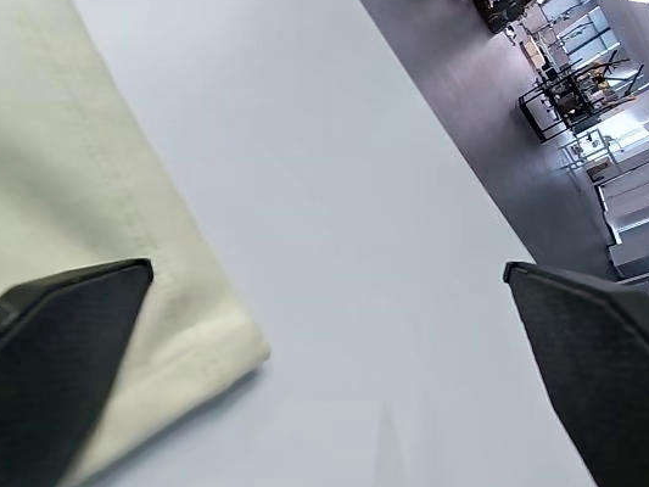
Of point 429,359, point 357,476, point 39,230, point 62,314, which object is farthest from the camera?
point 429,359

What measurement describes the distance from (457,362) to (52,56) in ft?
0.69

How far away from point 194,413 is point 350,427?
5.8 cm

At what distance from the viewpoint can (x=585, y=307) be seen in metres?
0.07

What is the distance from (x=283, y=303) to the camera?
0.428 feet

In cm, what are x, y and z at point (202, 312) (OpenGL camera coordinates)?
(-3.5, -2.0, -10.7)

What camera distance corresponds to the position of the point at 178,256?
0.11 meters

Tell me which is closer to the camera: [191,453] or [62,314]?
[62,314]

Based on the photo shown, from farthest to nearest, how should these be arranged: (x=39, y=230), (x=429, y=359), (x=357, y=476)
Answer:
(x=429, y=359), (x=357, y=476), (x=39, y=230)

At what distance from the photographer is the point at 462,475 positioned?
0.530 feet

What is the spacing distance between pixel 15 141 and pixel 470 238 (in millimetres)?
269

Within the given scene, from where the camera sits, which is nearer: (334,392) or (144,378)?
(144,378)

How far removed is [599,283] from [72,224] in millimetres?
118

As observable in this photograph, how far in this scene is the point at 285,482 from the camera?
4.14 inches

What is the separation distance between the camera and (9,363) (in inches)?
2.16

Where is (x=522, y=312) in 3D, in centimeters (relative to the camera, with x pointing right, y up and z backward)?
(4.9, -1.7, -9.1)

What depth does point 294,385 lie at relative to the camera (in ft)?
0.39

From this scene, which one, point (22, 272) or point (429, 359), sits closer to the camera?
point (22, 272)

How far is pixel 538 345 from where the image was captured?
0.08 meters

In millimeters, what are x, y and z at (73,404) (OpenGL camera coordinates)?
(-45, -29, -67)

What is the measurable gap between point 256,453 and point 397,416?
2.65 inches

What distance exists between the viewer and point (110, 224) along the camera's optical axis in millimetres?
100

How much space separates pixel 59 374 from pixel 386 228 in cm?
16.3
